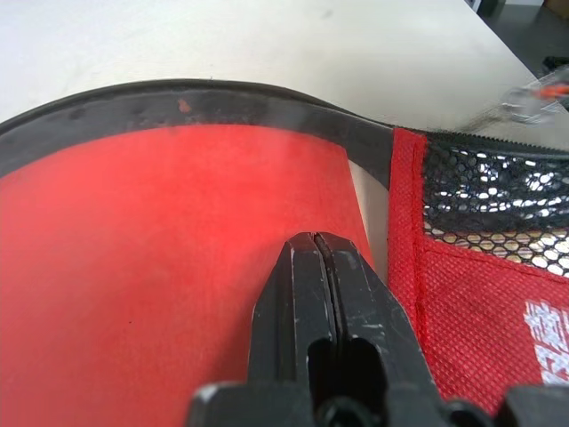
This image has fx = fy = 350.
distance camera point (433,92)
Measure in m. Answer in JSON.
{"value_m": 0.179}
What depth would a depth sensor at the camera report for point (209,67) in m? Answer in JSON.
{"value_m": 0.202}
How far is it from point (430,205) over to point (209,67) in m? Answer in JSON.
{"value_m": 0.154}
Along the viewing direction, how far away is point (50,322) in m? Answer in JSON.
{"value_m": 0.089}
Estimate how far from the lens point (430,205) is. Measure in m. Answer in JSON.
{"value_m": 0.110}
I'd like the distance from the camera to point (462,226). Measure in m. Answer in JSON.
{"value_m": 0.107}
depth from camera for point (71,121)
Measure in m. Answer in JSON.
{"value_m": 0.132}
